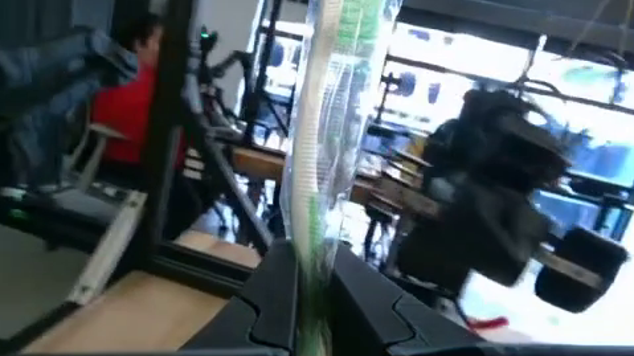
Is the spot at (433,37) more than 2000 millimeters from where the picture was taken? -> Yes.
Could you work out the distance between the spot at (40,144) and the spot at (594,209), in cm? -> 450.6 centimeters.
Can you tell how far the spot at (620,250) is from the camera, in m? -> 0.323 meters.
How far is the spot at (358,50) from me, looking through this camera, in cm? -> 9.7 centimeters.
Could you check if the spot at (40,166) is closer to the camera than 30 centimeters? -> No.
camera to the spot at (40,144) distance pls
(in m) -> 0.599 meters.
